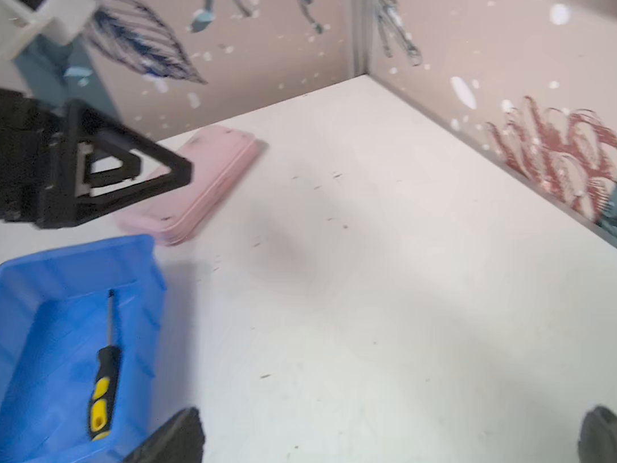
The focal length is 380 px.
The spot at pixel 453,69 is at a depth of 60.7 cm.
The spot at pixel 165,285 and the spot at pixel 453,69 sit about 52.4 cm from each other.
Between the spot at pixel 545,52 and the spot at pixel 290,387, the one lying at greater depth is the spot at pixel 545,52.
